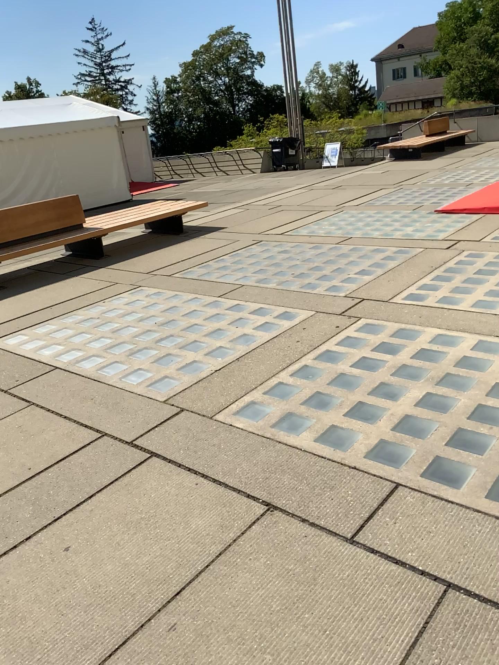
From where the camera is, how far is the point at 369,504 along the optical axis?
7.25 feet

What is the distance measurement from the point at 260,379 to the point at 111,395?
3.04ft

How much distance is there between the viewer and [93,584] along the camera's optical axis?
199 cm

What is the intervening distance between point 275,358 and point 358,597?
6.76 feet

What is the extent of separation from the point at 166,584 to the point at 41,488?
942mm

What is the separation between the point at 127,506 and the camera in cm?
239

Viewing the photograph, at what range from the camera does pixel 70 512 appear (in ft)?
7.86

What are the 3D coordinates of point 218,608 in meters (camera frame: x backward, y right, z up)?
(-1.83, -0.10, -0.94)

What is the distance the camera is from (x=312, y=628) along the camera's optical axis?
1.71 m

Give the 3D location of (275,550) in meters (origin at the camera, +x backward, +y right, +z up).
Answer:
(-2.05, 0.10, -0.84)

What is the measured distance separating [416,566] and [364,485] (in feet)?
1.52

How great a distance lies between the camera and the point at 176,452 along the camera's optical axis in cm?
276

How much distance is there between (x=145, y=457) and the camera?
2750mm

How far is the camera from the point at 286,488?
237 cm

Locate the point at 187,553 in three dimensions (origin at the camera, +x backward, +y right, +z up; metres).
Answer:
(-2.08, -0.23, -0.86)

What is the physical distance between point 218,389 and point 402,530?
154 cm

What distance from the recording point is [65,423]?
3164 mm
